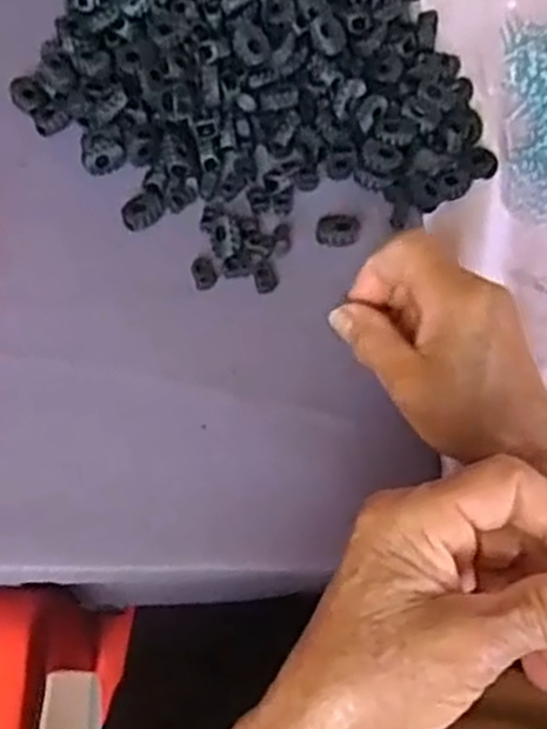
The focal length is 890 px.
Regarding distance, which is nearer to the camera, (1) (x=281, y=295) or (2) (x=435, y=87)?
(1) (x=281, y=295)

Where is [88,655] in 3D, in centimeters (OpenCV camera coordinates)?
(-12.4, 19.6, 57.1)

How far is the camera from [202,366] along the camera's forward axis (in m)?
0.448

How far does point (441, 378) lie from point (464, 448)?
3.2 centimetres

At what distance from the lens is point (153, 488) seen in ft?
1.387

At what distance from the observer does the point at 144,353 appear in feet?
1.472

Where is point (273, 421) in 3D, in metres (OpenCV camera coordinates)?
(0.000, 0.029, 0.433)

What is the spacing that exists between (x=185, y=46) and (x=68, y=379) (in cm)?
18.7

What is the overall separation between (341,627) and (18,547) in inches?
8.20

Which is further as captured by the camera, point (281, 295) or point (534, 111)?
point (534, 111)

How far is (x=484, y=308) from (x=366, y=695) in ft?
0.638

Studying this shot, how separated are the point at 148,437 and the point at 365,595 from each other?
205 mm

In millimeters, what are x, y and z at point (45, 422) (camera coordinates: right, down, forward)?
(-111, 30, 428)

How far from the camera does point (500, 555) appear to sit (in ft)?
0.942

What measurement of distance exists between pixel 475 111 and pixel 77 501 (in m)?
0.308

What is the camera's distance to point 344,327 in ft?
1.368

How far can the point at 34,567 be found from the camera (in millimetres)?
400

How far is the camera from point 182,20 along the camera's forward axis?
0.493m

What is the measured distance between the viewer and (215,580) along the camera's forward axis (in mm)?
411

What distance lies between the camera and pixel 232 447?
43.0 cm
